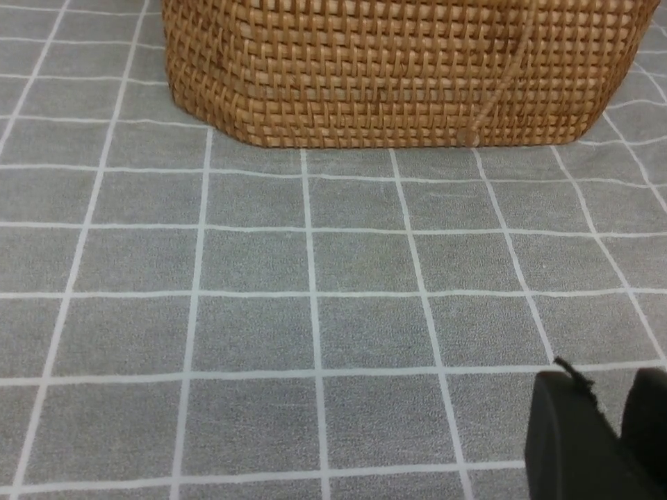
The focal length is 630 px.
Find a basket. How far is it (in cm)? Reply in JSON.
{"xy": [303, 73], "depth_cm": 30.7}
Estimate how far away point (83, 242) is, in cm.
26.9
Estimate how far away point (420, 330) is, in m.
0.26
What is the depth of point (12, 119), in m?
0.32
